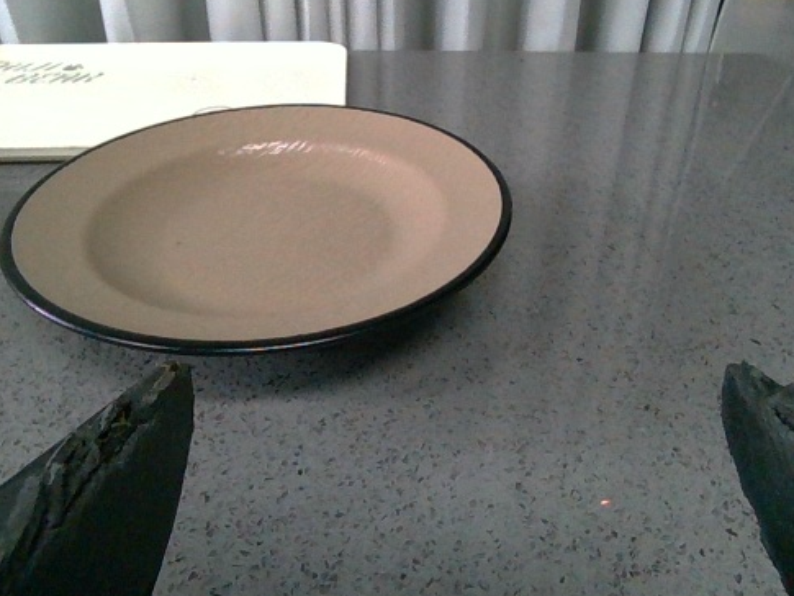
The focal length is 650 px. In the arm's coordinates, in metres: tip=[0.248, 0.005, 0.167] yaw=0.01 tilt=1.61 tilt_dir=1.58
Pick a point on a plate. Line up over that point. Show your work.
Plate: pixel (285, 226)
Where the gripper would land: below the image
Error right in the image ≈ -0.066 m
Error up in the image ≈ 0.224 m
Image right, in the arm's axes = (cos(yaw), sin(yaw)) = (cos(0.01), sin(0.01)) = (1.000, 0.010)
Image up, in the arm's axes = (-sin(yaw), cos(yaw)) = (-0.010, 1.000)
Move = error right · image right + error up · image up = -0.066 · (1.000, 0.010) + 0.224 · (-0.010, 1.000) = (-0.068, 0.223) m
New position = tip + move = (0.248, 0.005) + (-0.068, 0.223) = (0.180, 0.228) m
Distance to move = √((-0.068)² + 0.223²) = 0.233 m
Already lined up (within 0.02 m)? 0.233 ≥ 0.02, so no
